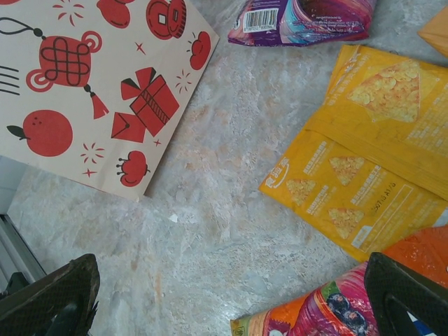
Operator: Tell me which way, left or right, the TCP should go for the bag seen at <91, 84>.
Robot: Confirmed: left.
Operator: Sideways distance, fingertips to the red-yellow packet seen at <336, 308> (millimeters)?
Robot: About 60 mm to the right.
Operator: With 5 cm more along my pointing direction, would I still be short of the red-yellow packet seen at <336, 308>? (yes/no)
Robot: No
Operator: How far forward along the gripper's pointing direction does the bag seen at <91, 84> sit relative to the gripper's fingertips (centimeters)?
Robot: About 16.9 cm along the axis.
